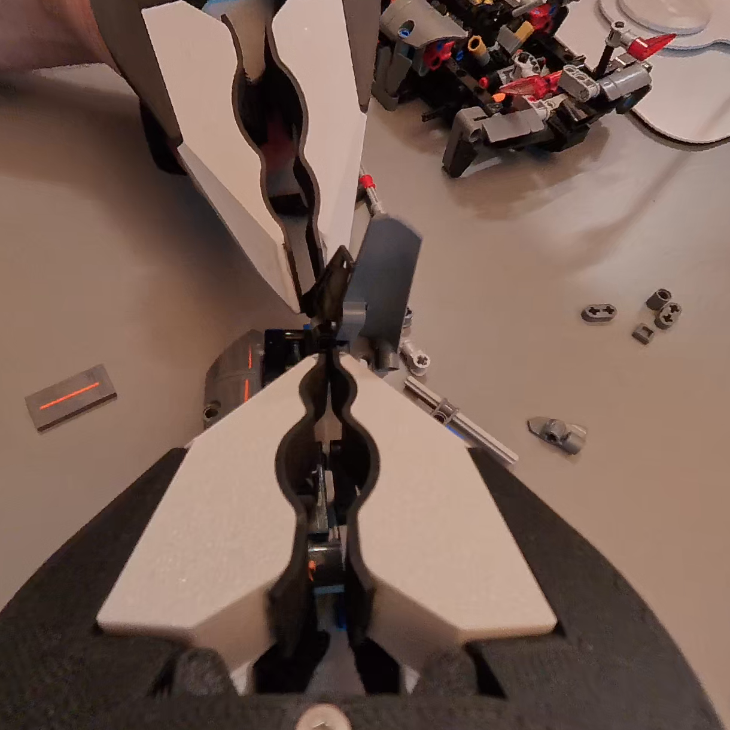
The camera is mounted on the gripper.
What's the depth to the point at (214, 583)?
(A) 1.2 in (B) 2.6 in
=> (B)
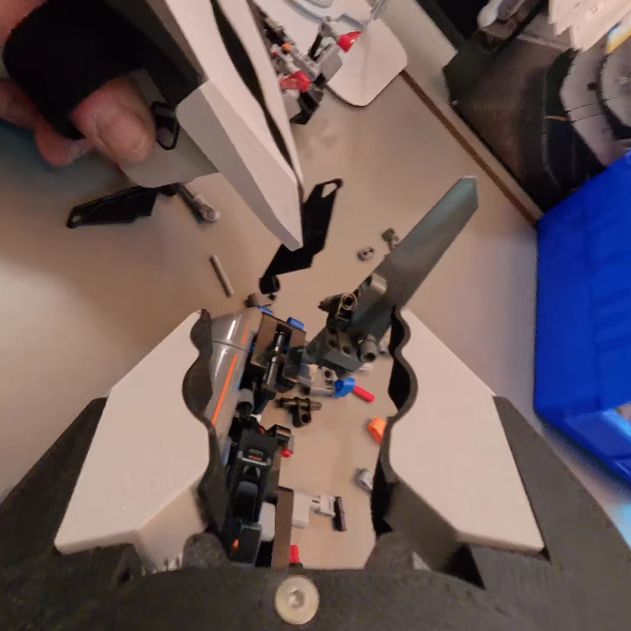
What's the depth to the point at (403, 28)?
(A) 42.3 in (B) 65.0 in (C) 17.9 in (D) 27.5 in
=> (C)
